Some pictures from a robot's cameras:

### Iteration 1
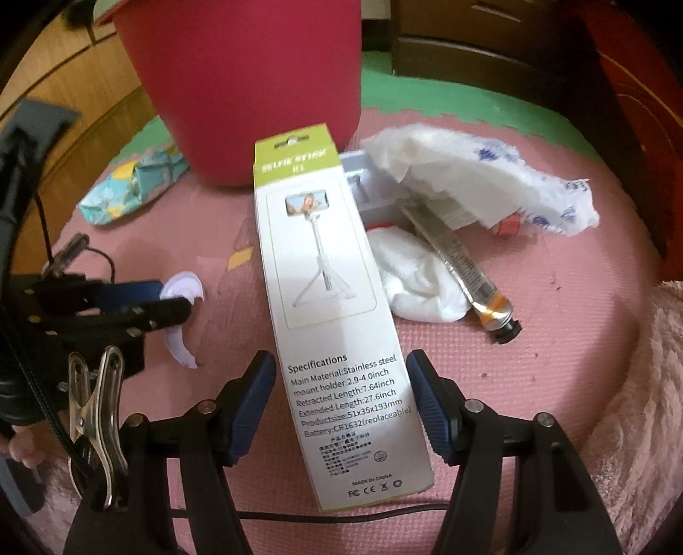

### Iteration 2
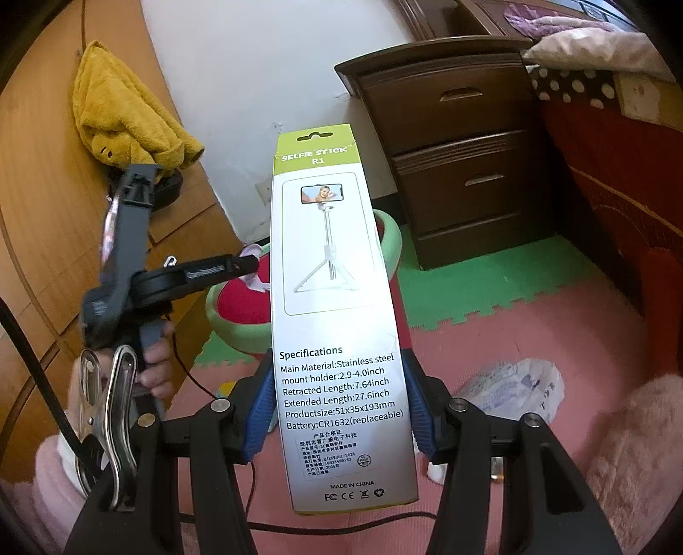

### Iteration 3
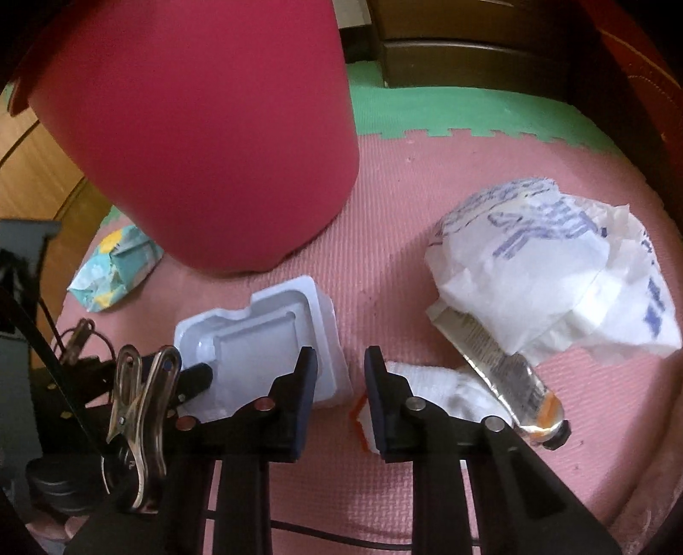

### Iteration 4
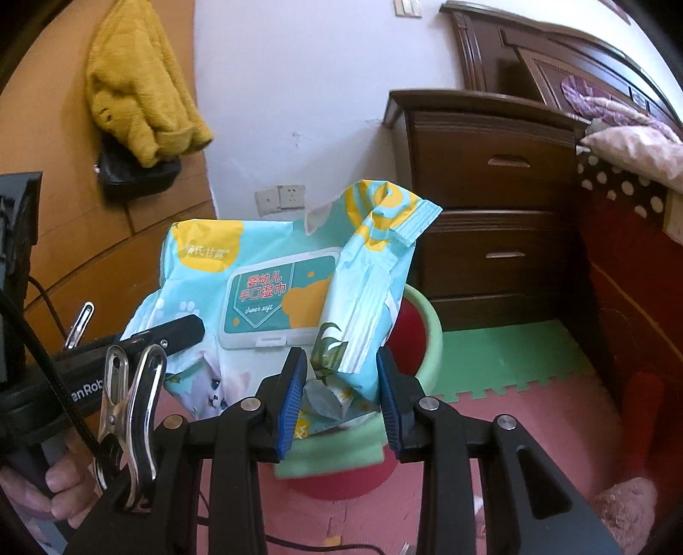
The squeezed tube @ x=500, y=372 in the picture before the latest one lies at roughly 10.4 centimeters from the camera.
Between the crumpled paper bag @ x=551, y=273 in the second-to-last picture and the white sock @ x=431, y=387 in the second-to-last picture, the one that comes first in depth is the crumpled paper bag.
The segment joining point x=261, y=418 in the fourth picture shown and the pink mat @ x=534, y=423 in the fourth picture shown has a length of 48.6 centimeters.
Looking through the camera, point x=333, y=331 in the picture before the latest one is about 15.1 centimeters away.
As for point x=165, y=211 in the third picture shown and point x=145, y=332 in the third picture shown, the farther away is point x=145, y=332 in the third picture shown.
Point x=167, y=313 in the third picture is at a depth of 21.2 centimeters.
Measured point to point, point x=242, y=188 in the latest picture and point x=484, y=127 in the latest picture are 79.3 centimeters apart.
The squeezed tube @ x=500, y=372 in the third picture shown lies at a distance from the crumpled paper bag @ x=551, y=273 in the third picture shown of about 7.1 centimeters.
